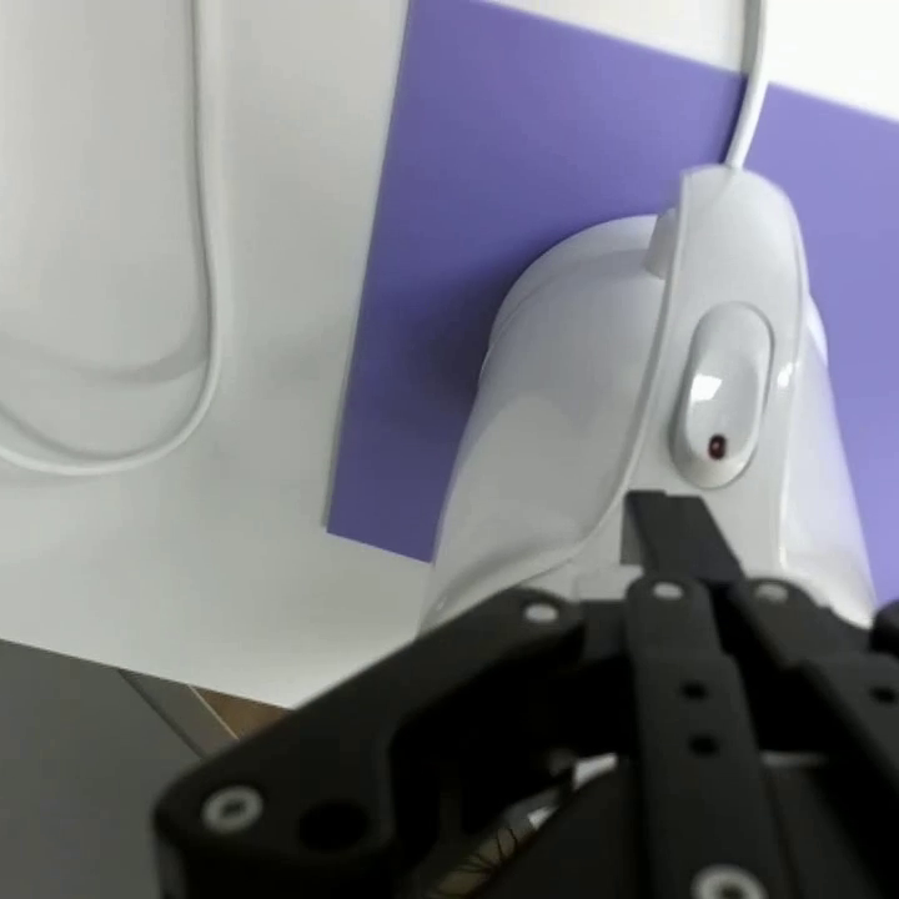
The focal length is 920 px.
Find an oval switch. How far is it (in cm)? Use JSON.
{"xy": [727, 376], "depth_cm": 19.0}
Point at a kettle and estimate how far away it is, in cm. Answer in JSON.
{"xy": [548, 426], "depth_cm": 24.9}
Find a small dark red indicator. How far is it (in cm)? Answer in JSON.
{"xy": [717, 446], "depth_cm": 19.5}
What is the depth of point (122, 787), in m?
1.535
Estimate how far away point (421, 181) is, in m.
0.350
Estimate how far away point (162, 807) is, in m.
0.085
